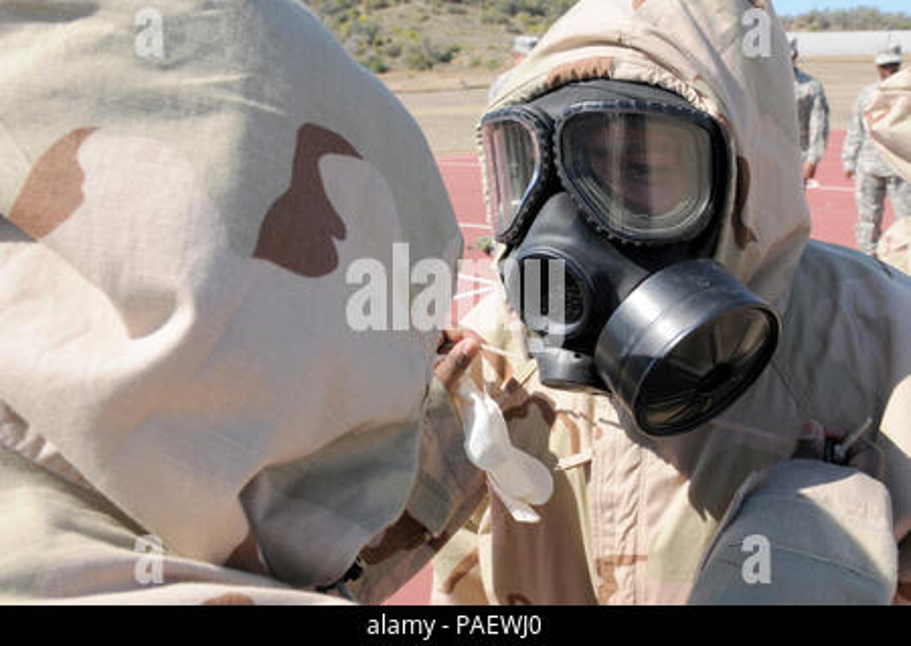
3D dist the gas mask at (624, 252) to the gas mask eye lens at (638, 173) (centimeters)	4.9
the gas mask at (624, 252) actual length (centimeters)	21.7
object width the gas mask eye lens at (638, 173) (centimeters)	10.2
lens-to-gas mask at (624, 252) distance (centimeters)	80.3
